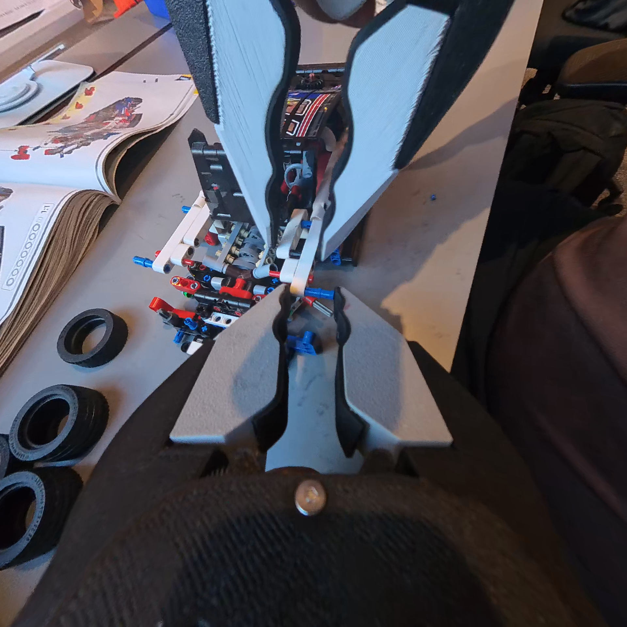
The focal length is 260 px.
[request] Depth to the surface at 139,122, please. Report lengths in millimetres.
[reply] It's 328 millimetres away.
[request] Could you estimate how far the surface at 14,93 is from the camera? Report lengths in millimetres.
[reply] The depth is 401 millimetres.
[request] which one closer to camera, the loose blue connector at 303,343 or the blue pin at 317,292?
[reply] The closer one is the blue pin.
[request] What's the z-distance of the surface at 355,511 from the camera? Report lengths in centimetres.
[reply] About 4.8 centimetres.
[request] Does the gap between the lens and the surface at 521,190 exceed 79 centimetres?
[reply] no
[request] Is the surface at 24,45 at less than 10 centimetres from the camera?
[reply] no
